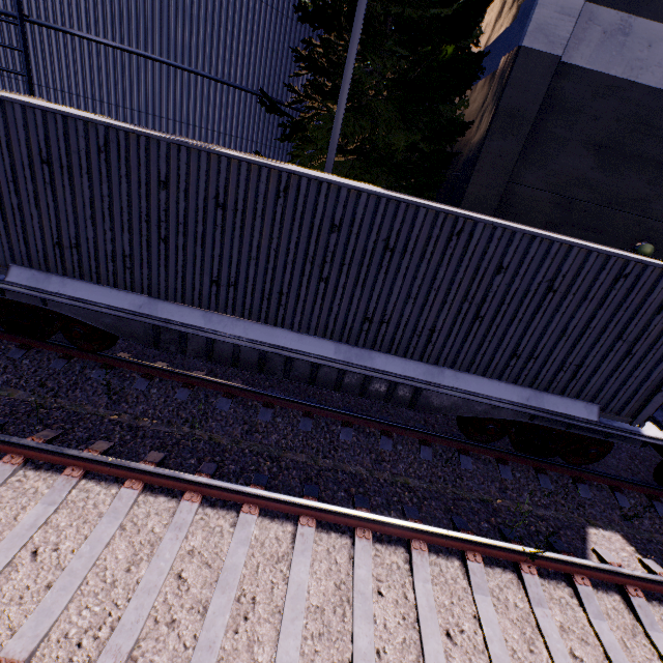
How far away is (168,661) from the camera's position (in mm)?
3041

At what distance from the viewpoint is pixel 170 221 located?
4.95 metres

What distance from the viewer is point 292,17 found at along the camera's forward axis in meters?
10.3

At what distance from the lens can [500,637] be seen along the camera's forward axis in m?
3.77

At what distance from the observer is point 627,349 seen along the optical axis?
208 inches

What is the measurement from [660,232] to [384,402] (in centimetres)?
918

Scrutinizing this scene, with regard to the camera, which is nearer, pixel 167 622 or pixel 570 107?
pixel 167 622

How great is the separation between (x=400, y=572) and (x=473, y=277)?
4.14 metres

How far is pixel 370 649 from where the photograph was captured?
11.2ft

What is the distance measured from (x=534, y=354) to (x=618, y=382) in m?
1.59

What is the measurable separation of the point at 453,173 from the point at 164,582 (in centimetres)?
1175

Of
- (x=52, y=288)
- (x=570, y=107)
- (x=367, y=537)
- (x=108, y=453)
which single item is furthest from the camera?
(x=570, y=107)

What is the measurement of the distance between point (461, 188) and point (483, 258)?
4.95 metres

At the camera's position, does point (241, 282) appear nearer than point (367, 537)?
No

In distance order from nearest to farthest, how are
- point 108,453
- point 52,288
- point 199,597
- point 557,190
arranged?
point 199,597 < point 108,453 < point 52,288 < point 557,190

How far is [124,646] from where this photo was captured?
3000 millimetres

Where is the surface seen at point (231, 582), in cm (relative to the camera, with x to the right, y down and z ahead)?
(-110, 276, 364)

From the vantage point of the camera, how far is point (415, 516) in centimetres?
485

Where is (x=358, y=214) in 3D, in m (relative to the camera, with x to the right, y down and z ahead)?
(0.39, -1.65, 4.69)

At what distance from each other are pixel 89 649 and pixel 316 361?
157 inches

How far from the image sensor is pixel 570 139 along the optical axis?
8.05 m

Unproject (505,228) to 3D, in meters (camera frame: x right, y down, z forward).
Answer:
(2.42, -1.44, 4.62)

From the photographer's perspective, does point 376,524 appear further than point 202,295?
No
